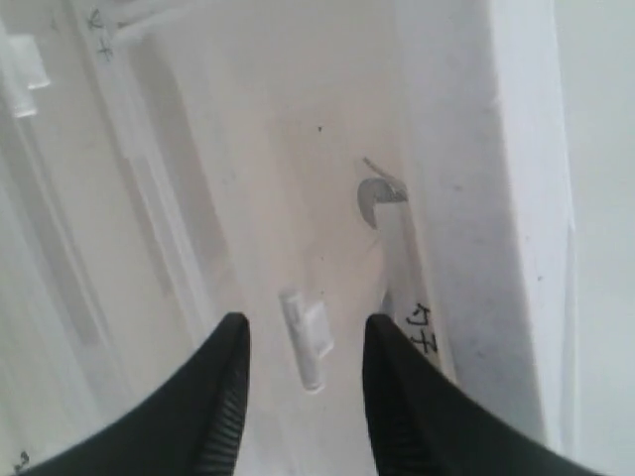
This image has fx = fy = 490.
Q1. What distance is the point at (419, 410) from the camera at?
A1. approx. 3.0 inches

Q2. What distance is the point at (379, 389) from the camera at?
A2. approx. 3.9 inches

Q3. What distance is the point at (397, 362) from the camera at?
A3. approx. 3.6 inches

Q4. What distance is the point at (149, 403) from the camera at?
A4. approx. 3.0 inches

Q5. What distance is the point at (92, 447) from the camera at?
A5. approx. 2.5 inches

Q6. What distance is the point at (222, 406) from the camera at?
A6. approx. 3.3 inches

